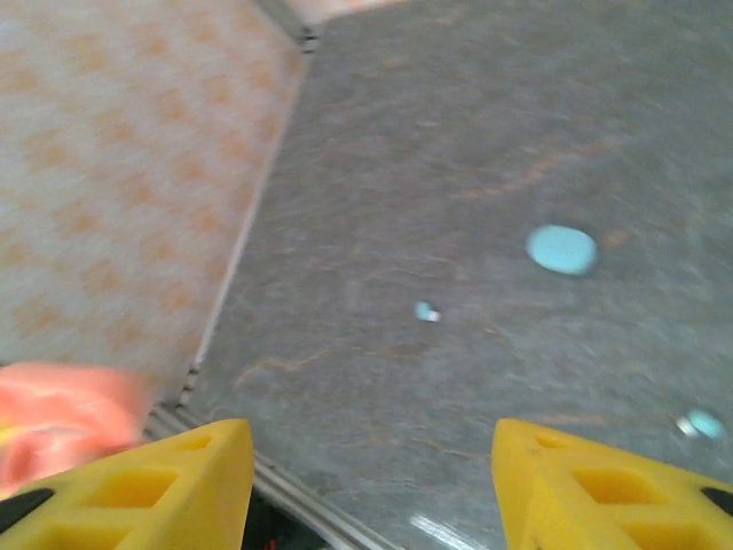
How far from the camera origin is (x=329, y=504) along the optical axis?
0.517 m

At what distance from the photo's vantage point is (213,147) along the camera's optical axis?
77.2cm

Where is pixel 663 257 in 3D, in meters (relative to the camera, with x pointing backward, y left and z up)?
(-0.396, -0.261, 0.012)

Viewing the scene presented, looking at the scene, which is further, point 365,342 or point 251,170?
point 251,170

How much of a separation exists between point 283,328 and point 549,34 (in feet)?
1.660

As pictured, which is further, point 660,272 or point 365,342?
point 365,342

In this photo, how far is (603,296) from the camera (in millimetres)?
415

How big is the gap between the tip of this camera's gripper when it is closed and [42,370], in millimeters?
102

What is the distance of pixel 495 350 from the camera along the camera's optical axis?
0.458 m

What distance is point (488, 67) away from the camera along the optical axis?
56.3 centimetres

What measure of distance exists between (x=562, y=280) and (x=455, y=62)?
1.103ft

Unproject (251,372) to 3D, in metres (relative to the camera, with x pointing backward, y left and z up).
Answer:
(-0.649, 0.174, -0.148)

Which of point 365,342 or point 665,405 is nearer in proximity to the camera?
point 665,405

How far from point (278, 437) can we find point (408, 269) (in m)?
0.279

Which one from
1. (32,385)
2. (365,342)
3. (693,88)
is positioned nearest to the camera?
(32,385)

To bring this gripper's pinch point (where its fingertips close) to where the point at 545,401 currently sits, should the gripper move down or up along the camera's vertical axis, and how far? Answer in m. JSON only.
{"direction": "down", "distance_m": 0.087}

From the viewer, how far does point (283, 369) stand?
0.616 metres

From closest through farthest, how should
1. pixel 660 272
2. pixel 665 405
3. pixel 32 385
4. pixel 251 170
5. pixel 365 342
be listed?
pixel 32 385
pixel 665 405
pixel 660 272
pixel 365 342
pixel 251 170

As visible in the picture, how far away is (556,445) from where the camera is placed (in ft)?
0.257

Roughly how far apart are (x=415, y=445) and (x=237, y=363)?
0.319m

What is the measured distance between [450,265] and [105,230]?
510 millimetres

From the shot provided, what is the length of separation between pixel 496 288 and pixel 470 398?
118mm

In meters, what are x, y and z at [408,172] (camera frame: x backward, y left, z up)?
(-0.589, -0.049, 0.130)

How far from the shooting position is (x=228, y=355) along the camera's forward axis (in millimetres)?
688

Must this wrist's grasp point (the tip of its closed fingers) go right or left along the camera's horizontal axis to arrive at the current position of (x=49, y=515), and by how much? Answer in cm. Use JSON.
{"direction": "left", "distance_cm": 4.2}

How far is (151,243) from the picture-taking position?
2.355 ft

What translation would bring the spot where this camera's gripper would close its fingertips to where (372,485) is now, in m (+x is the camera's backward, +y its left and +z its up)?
(-0.399, -0.001, -0.201)
